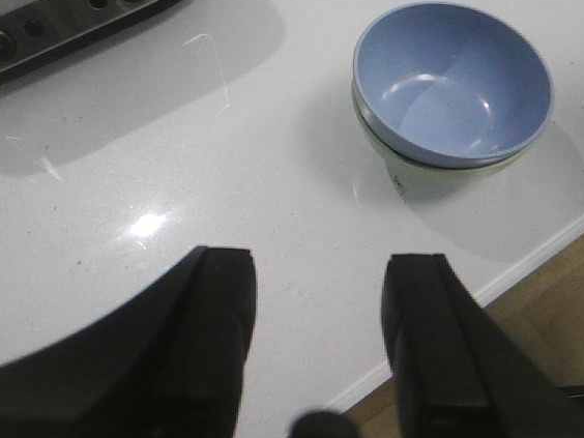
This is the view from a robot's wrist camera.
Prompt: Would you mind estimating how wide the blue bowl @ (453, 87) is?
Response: 13 cm

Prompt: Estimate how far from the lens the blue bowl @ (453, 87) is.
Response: 39 cm

